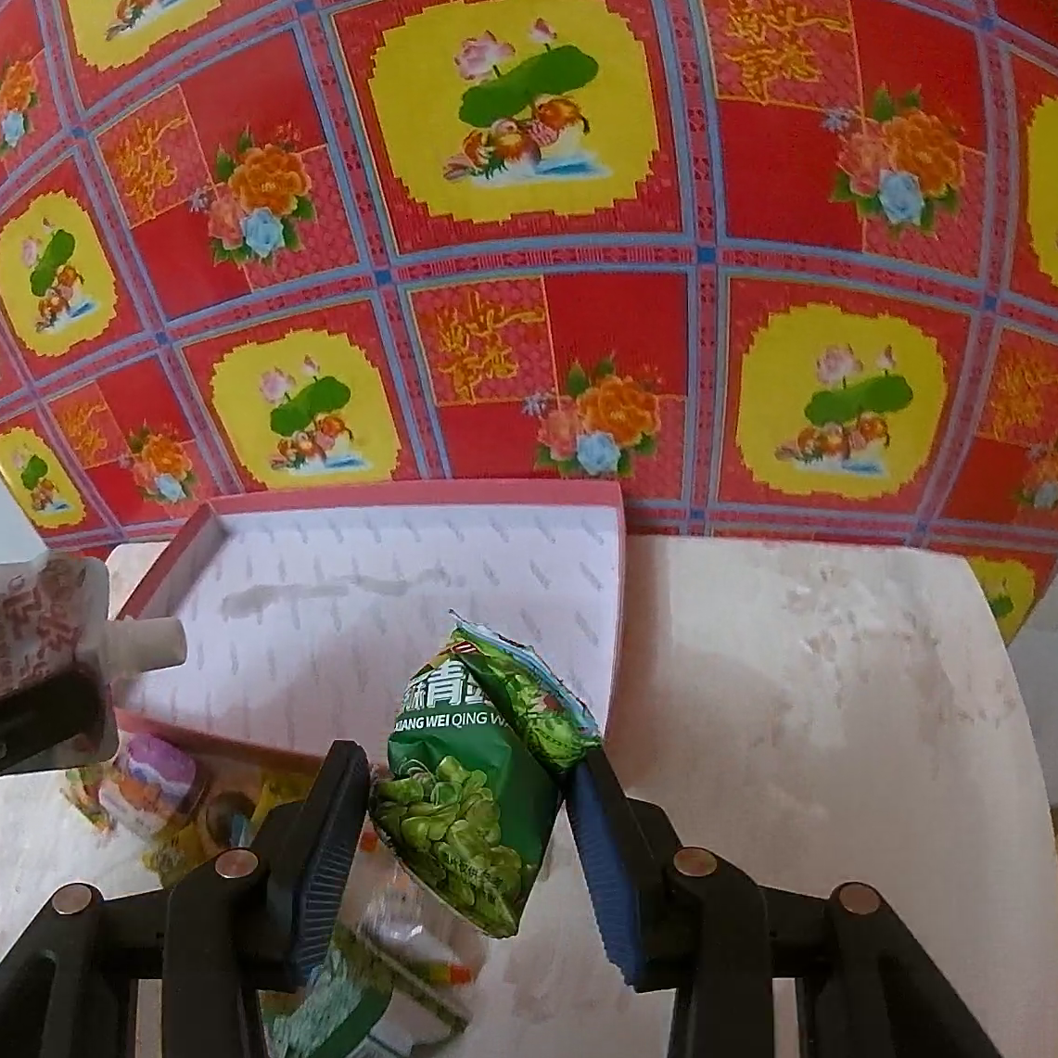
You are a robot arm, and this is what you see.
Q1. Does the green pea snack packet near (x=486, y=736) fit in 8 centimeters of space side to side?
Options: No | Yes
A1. Yes

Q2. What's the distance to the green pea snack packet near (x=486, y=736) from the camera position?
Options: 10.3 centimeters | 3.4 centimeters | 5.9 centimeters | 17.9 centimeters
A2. 10.3 centimeters

